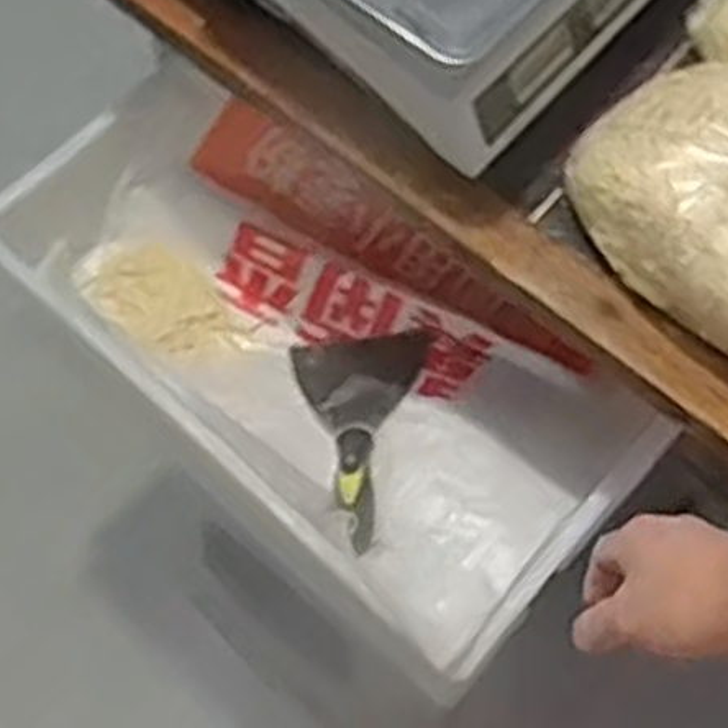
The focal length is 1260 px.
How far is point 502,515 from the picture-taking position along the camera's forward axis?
0.905 meters

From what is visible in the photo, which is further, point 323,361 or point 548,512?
point 323,361

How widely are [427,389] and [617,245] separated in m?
0.287

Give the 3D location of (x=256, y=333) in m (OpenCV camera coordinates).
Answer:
(-0.091, -0.026, 1.074)

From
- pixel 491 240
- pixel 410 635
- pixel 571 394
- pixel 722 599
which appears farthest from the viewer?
pixel 571 394

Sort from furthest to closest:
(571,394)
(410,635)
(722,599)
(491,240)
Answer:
(571,394)
(410,635)
(491,240)
(722,599)

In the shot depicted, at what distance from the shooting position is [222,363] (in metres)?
1.030

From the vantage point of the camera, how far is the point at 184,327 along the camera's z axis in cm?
104.4

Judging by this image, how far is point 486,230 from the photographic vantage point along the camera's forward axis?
0.796m

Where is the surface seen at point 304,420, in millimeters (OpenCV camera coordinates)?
(-47, 44, 1005)

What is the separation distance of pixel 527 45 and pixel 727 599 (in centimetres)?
35.0

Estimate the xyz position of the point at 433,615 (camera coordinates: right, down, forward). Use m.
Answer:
(0.048, 0.172, 0.884)

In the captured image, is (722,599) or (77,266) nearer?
(722,599)

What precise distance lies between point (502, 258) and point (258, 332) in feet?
1.098

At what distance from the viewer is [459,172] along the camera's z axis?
31.05 inches

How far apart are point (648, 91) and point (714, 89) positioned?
42 mm

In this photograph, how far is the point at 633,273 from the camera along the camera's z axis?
0.769m

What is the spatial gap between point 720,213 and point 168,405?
42.6 cm

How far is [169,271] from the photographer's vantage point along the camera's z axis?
3.569ft

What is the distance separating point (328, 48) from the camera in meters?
0.792

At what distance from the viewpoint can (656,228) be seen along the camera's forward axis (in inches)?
28.93

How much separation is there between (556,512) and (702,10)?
1.220 feet

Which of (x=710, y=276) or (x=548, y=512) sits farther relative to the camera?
(x=548, y=512)
